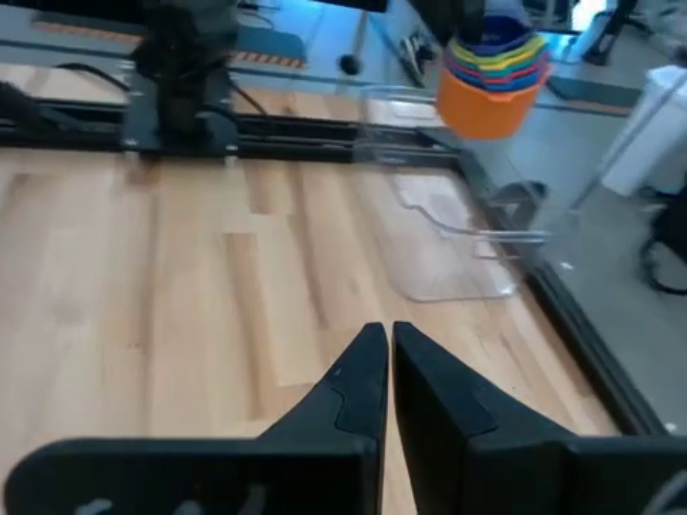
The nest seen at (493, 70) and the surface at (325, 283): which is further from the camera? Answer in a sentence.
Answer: I'd go with the surface at (325, 283).
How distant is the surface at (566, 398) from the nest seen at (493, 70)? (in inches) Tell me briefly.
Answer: Straight line: 11.7 inches.
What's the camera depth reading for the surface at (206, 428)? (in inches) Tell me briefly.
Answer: 13.2 inches, roughly.
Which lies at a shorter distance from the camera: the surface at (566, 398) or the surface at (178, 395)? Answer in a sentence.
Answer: The surface at (178, 395) is the nearer one.
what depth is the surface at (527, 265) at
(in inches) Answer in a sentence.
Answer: I'd say 18.6 inches.
